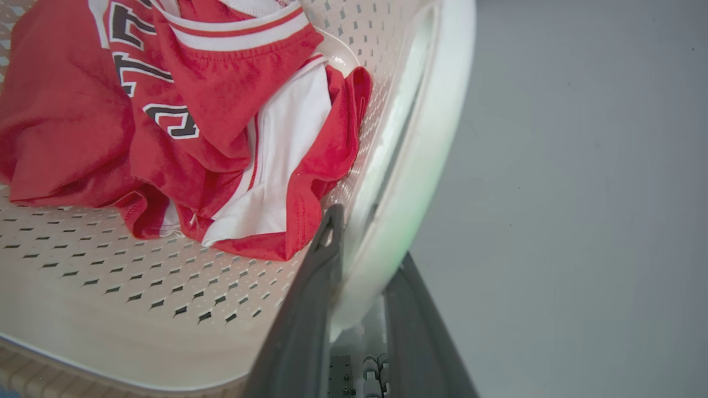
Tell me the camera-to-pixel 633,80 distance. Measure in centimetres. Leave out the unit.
40.1
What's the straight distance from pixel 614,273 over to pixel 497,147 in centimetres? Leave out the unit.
22.4
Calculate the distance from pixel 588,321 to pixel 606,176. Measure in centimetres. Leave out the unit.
20.2
